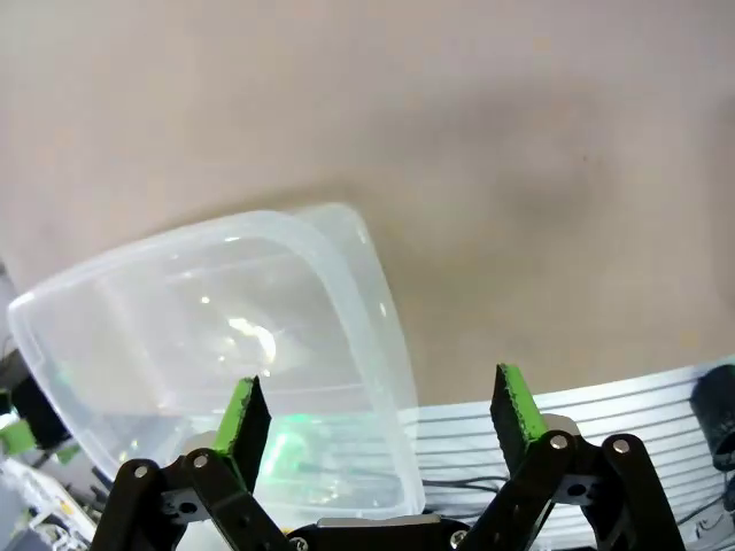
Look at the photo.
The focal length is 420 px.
Prompt: Tell me which of the spot at pixel (693, 511) and the spot at pixel (69, 209) is more distant from the lens.
Response: Between the spot at pixel (693, 511) and the spot at pixel (69, 209), the more distant from the lens is the spot at pixel (693, 511).

Prompt: depth of the spot at pixel (169, 395) relative to the spot at pixel (597, 165), how much more
Report lengths in cm.
Response: The range offset of the spot at pixel (169, 395) beyond the spot at pixel (597, 165) is 19.0 cm.

Prompt: Find the depth of the spot at pixel (497, 156). Report lengths in cm.
Response: Along the camera's viewing axis, the spot at pixel (497, 156) is 21.5 cm out.

Prompt: Tell me the distance from the viewpoint to the spot at pixel (481, 209). Report lengths in cm.
Response: In camera coordinates, the spot at pixel (481, 209) has a depth of 23.0 cm.

Prompt: Estimate the distance from the camera to the spot at pixel (625, 256). Report lengths in cm.
Response: In this image, the depth of the spot at pixel (625, 256) is roughly 21.6 cm.

Prompt: dist the spot at pixel (481, 209) to the spot at pixel (169, 395) in cm?
Response: As the crow flies, the spot at pixel (481, 209) to the spot at pixel (169, 395) is 35.2 cm.

